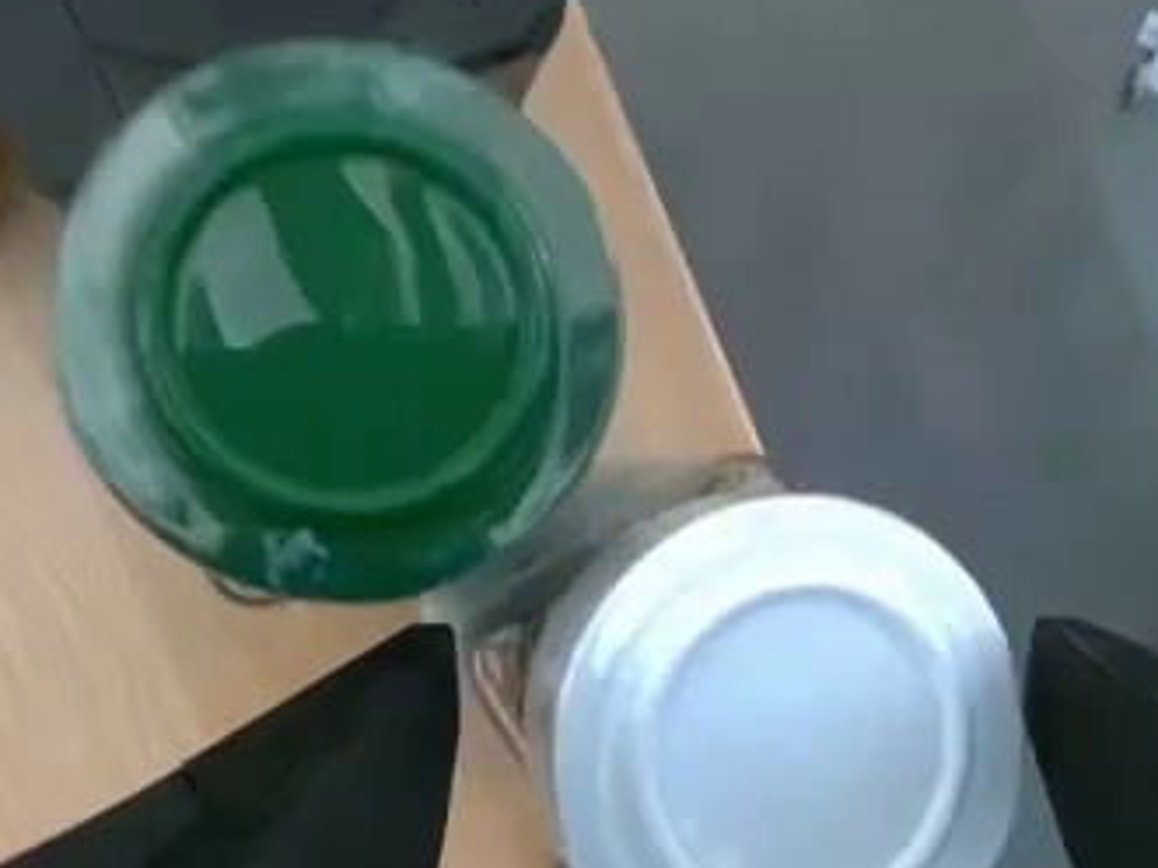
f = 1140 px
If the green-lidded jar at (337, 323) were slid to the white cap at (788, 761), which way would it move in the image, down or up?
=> Down
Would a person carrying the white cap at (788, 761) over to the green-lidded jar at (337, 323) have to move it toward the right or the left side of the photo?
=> Left
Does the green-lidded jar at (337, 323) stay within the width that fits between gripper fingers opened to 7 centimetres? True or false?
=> True
